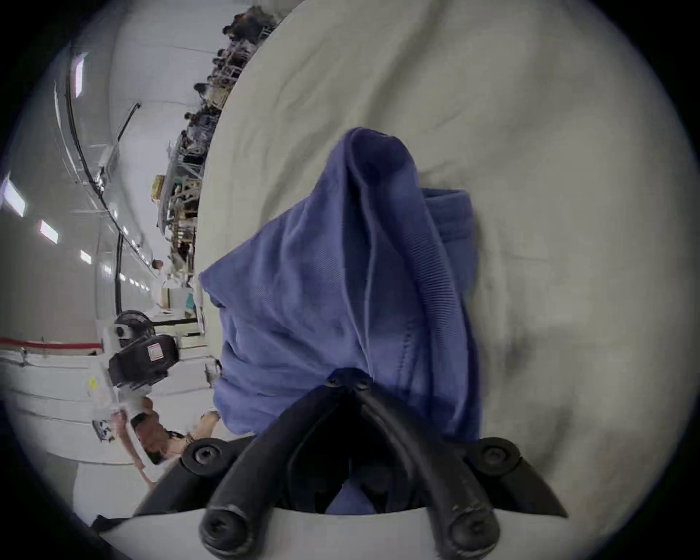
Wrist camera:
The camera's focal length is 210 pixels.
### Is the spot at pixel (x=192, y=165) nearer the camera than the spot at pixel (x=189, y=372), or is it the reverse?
The spot at pixel (x=189, y=372)

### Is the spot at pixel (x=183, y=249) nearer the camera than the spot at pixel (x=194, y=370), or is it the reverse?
The spot at pixel (x=194, y=370)

